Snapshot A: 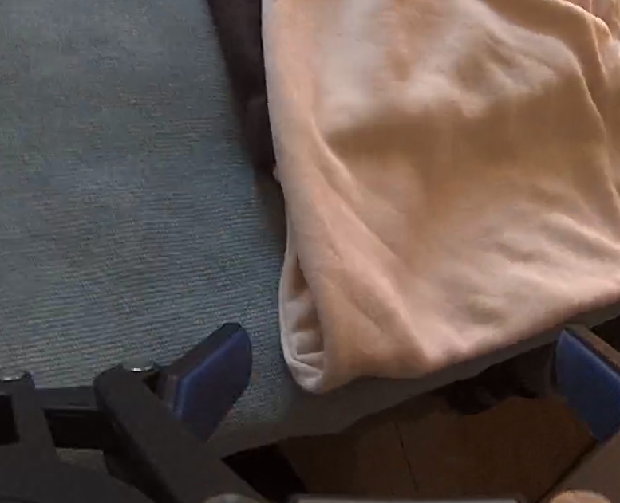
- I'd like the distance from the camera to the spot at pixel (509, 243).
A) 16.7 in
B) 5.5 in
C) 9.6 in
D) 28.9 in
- C
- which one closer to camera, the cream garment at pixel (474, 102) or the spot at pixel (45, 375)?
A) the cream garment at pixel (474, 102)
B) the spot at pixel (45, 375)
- B
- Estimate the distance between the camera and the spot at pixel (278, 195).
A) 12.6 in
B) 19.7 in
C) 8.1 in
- C
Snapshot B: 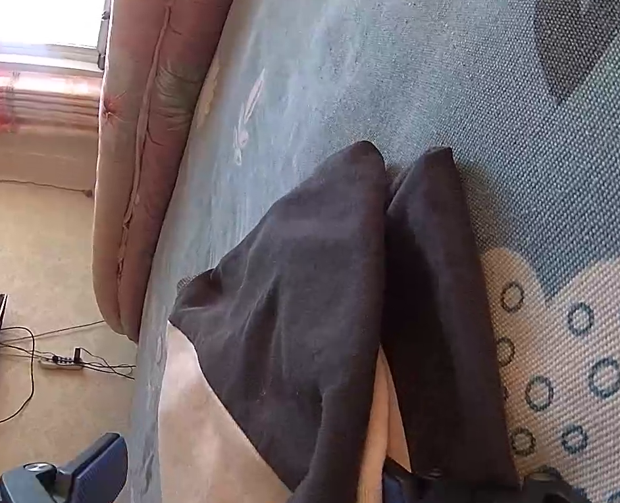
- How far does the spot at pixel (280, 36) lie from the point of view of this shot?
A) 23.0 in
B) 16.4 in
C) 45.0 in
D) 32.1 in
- B
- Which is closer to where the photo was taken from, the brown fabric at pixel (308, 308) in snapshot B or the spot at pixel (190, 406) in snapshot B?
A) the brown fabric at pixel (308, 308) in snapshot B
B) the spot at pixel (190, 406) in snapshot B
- A
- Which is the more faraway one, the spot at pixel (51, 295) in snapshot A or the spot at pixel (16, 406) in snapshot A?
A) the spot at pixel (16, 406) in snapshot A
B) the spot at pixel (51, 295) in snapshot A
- B
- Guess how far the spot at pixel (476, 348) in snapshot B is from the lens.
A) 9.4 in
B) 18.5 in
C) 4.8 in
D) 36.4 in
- C
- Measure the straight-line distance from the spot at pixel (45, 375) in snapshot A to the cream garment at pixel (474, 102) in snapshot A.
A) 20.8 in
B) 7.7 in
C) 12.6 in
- B
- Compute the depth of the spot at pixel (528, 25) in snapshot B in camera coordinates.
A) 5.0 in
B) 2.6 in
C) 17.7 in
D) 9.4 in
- A
